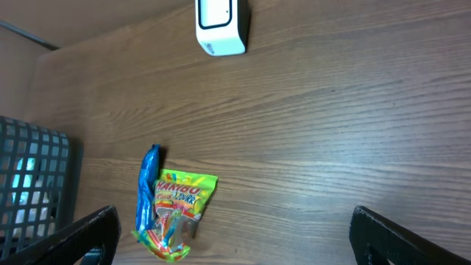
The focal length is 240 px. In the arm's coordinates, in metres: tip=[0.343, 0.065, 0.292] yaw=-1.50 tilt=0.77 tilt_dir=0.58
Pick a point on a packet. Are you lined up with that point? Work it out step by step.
Packet: at (184, 188)
Spot straight below the gripper: (318, 195)
Error right in the picture ≈ -0.230 m
Error up in the picture ≈ 0.006 m
Picture right, in the arm's axes = (cos(yaw), sin(yaw)) = (cos(-1.50), sin(-1.50)) = (0.071, -0.997)
Picture up, in the arm's axes = (-sin(yaw), cos(yaw)) = (0.997, 0.071)
Move = error right × picture right + error up × picture up = -0.230 × (0.071, -0.997) + 0.006 × (0.997, 0.071) = (-0.010, 0.230) m
New position = tip + move = (0.343, 0.065) + (-0.010, 0.230) = (0.333, 0.295) m
Length of the move = √((-0.010)² + 0.230²) = 0.230 m
Lined up (within 0.02 m)? 0.230 ≥ 0.02, so no
